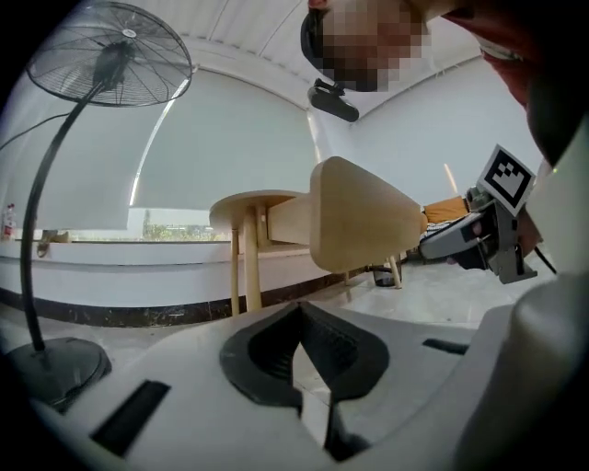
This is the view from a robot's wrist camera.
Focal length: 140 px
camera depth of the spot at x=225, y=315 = 0.60 m
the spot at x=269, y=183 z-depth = 1.18 m
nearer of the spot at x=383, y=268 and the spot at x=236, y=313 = The spot at x=236, y=313
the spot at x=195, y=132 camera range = 0.83 m
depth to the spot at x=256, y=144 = 1.17 m
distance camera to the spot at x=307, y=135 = 1.73 m
